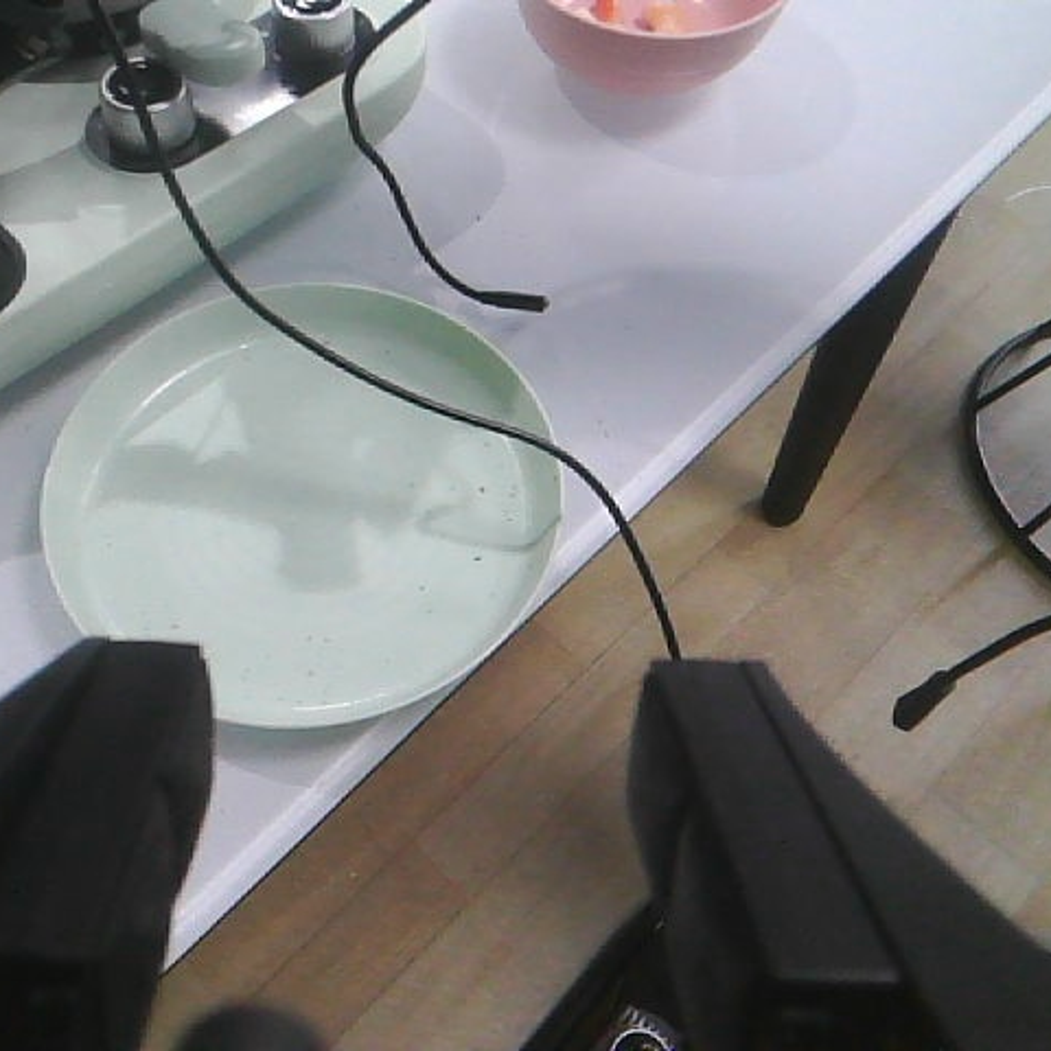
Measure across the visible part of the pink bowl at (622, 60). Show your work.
Physical span ≈ 9.5 cm
Opposite edges: (541, 47), (754, 47)
Span in pixels = 754 - 541 = 213 px
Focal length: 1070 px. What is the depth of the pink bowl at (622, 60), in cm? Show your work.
Distance from the camera = focal length × physical span / span in pixels = 1070 × 9.5 / 213 = 47.7 cm
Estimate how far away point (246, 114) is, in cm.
43.0
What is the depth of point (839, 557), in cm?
126.0
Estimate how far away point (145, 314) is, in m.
0.45
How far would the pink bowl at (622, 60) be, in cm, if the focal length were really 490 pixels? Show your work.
Distance from the camera = focal length × physical span / span in pixels = 490 × 9.5 / 213 = 21.9 cm
